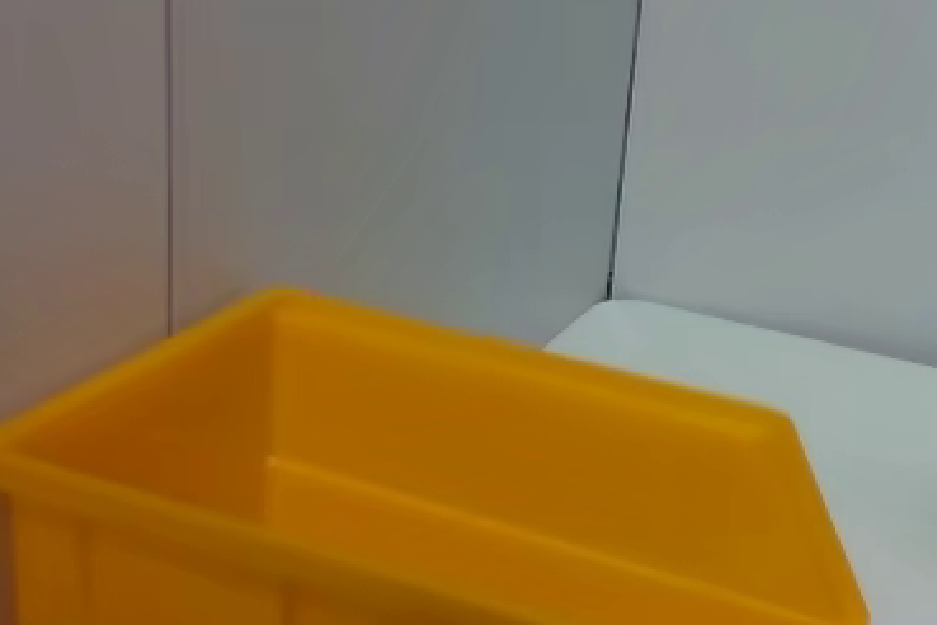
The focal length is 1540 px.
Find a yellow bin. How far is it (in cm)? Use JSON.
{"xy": [582, 555], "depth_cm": 49.0}
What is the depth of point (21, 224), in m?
0.402
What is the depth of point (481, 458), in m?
0.495
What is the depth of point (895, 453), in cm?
72.8
